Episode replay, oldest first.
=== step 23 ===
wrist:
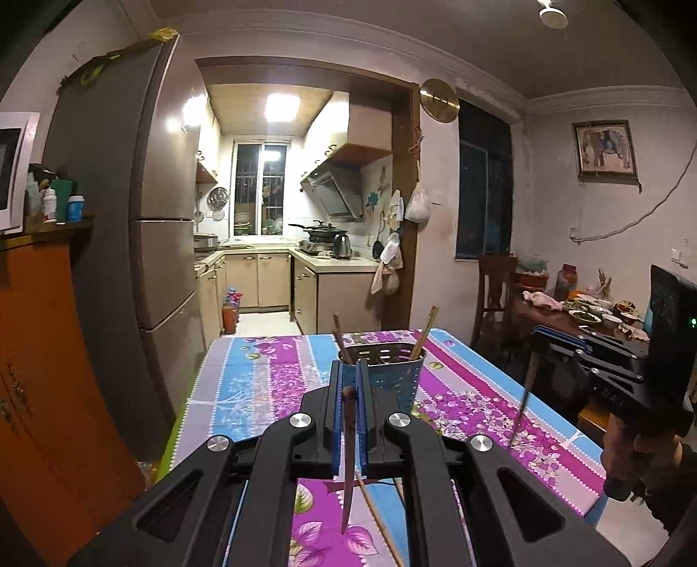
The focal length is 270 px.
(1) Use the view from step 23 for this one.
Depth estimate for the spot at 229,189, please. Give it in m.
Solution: ~3.11 m
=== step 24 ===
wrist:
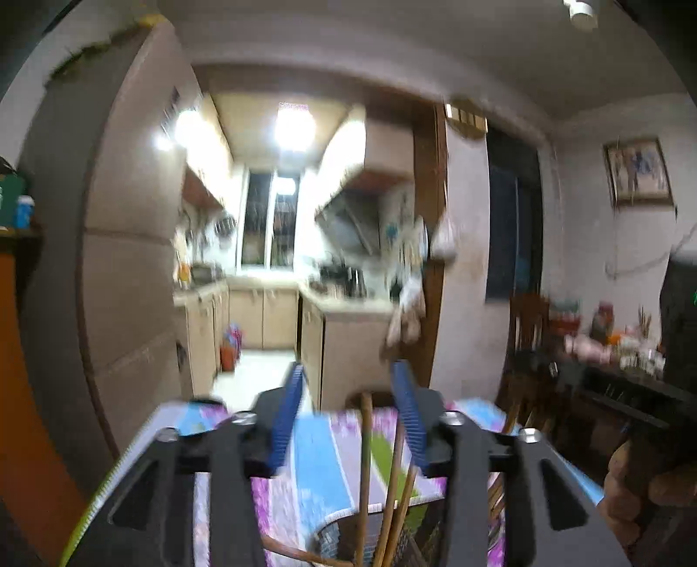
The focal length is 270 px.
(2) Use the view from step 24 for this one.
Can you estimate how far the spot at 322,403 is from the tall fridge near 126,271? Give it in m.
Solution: ~1.38 m
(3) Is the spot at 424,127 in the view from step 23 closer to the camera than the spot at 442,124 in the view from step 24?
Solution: no
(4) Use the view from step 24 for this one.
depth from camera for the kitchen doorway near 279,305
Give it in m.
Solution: ~2.84 m
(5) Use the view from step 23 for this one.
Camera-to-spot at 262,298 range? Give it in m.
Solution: ~3.17 m
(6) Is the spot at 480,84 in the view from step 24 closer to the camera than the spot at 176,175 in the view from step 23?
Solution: no
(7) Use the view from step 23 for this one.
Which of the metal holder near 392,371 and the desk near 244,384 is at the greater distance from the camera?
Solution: the desk
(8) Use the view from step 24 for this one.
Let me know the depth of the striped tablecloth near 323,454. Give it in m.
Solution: ~0.41 m
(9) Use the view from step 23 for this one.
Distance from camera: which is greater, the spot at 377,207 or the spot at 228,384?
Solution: the spot at 377,207
